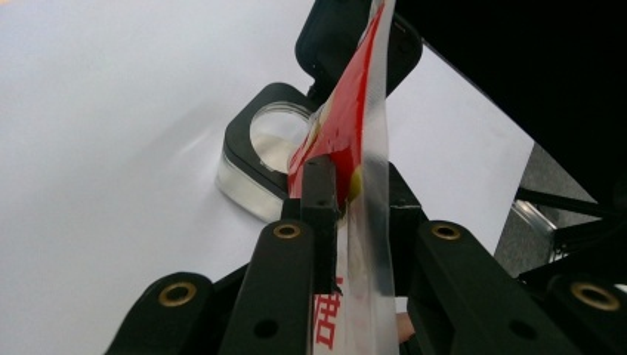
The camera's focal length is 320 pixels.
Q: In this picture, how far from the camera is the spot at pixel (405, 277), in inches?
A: Somewhere near 3.3 in.
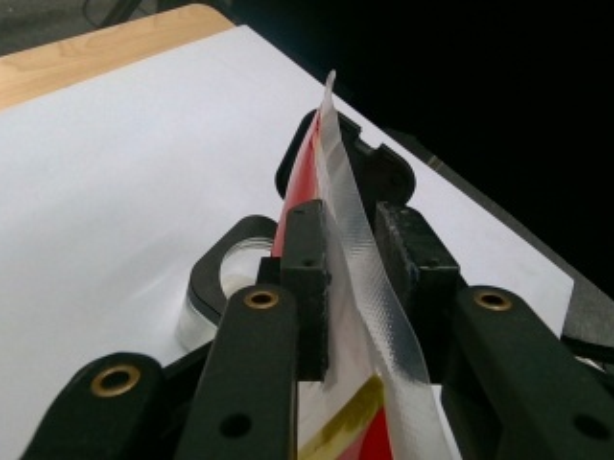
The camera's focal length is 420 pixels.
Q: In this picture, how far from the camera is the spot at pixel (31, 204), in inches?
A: Somewhere near 11.9 in.
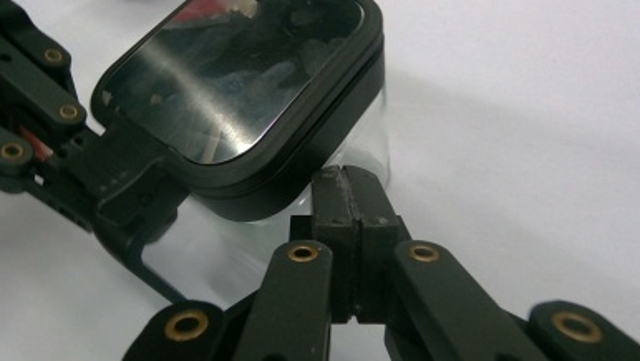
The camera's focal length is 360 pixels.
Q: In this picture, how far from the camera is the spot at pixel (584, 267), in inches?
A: Somewhere near 5.3 in.
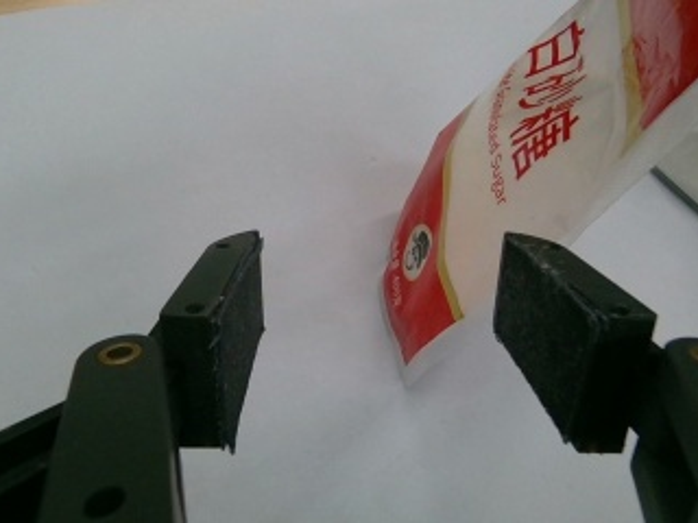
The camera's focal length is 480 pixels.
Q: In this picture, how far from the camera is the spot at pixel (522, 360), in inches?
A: Somewhere near 3.8 in.
